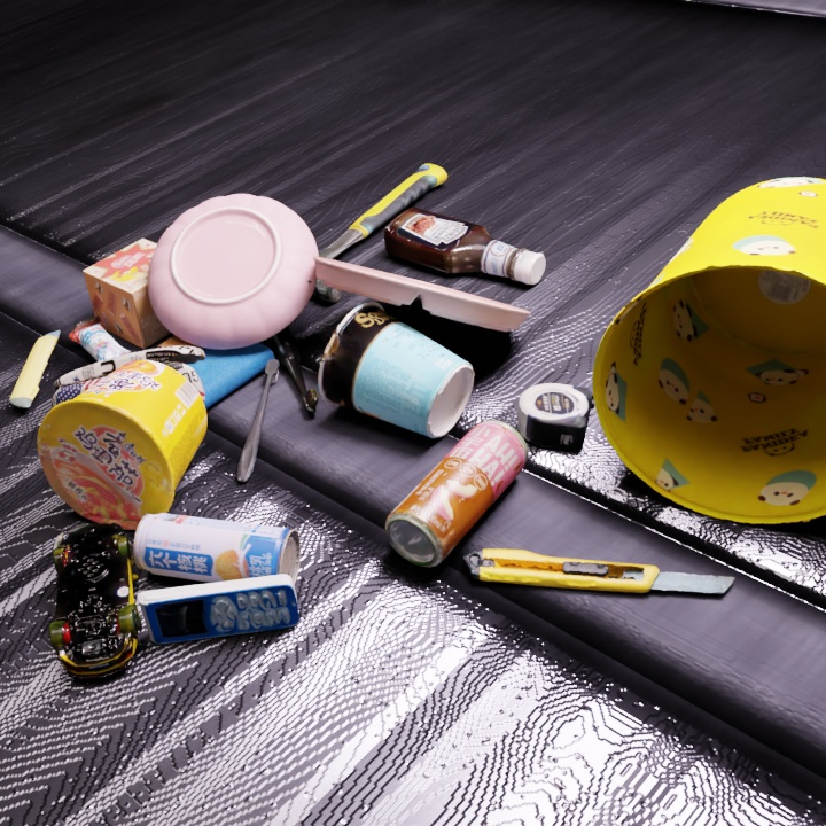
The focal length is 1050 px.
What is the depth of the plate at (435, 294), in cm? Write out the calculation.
Edge pixels: (314, 269), (522, 323)
Real span across the line of sight ≈ 22.2 cm
Apparent span = √((522 - 314)² + (323 - 269)²) = 215 px
Depth = focal length × real span / apparent span = 1050 × 22.2 / 215 = 108.4 cm
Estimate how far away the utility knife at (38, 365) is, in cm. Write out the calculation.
Edge pixels: (54, 330), (19, 409)
Real span across the line of sight ≈ 9.8 cm
Apparent span = √((54 - 19)² + (409 - 330)²) = 86 px
Depth = focal length × real span / apparent span = 1050 × 9.8 / 86 = 119.7 cm
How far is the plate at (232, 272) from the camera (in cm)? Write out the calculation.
Edge pixels: (148, 272), (315, 271)
Real span across the line of sight ≈ 18.0 cm
Apparent span = √((315 - 148)² + (272 - 271)²) = 167 px
Depth = focal length × real span / apparent span = 1050 × 18.0 / 167 = 113.2 cm
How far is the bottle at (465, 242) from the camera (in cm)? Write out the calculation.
Edge pixels: (386, 229), (545, 270)
Real span across the line of sight ≈ 19.4 cm
Apparent span = √((545 - 386)² + (270 - 229)²) = 164 px
Depth = focal length × real span / apparent span = 1050 × 19.4 / 164 = 124.2 cm
